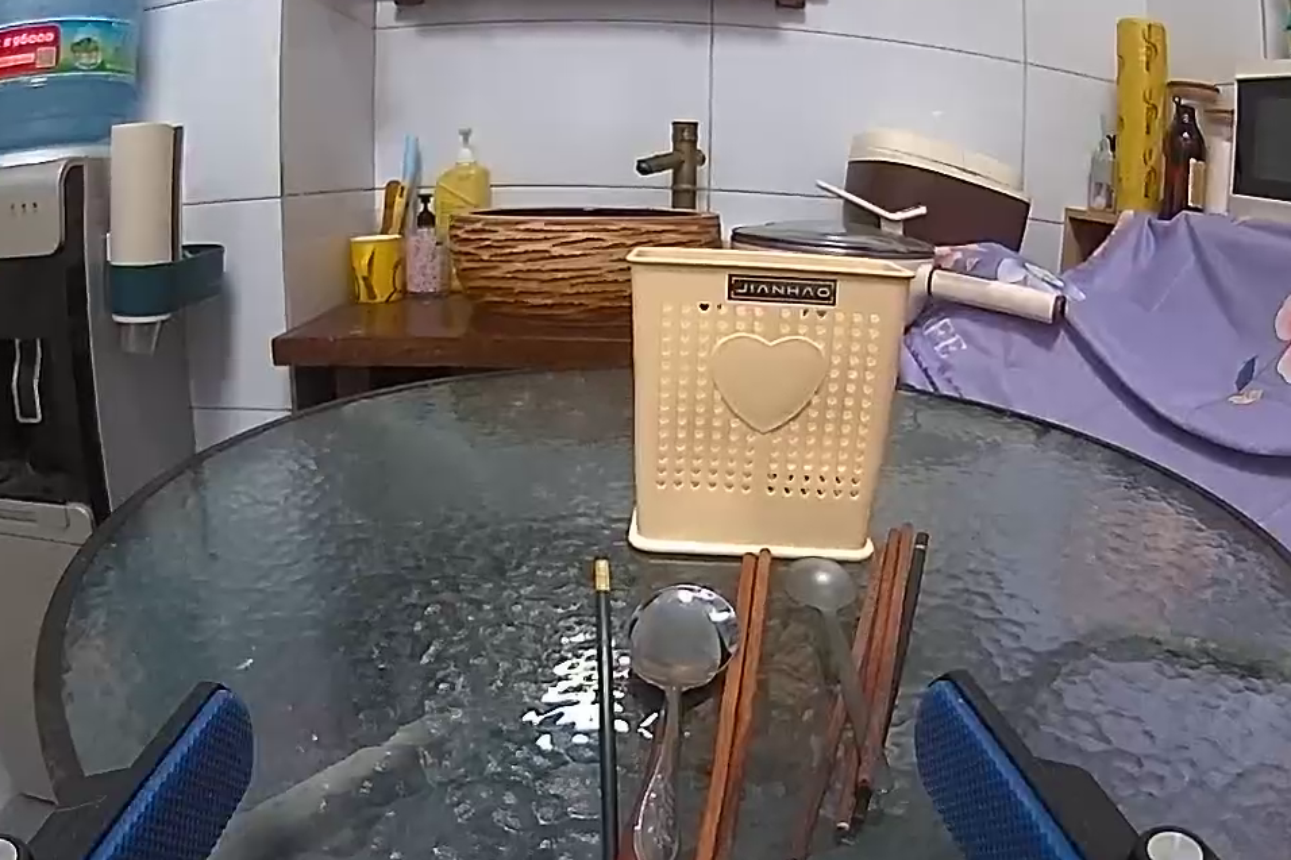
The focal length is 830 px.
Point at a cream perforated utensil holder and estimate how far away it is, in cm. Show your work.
Location: (762, 401)
Opposite edges: (635, 398), (890, 408)
Span in the image = sqrt((890 - 635)^2 + (408 - 398)^2) = 255 px
Real span: about 13.1 cm
Depth = focal length * real span / span in the image = 830 * 13.1 / 255 = 42.6 cm
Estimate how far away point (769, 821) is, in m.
0.25
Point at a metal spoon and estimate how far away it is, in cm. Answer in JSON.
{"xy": [671, 712], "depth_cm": 29.6}
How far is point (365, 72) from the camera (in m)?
1.29
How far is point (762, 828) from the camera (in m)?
0.25
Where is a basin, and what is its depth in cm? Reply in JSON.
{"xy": [573, 240], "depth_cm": 99.8}
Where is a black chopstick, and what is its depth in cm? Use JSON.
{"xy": [605, 727], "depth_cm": 29.7}
